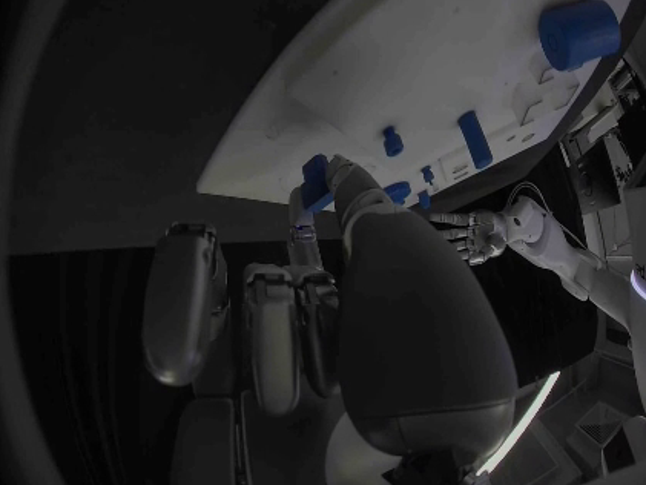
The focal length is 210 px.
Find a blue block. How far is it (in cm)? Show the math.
Position in the image: (474, 138)
Edges: (465, 114), (485, 166)
Size in pixels = √((485 − 465)² + (166 − 114)²) = 56 px
True size ≈ 3.7 cm
Distance = focal length × true size ÷ size in pixels = 210 × 3.7 ÷ 56 = 13.9 cm
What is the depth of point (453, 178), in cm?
31.3
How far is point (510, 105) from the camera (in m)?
0.158
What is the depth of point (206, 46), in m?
0.064
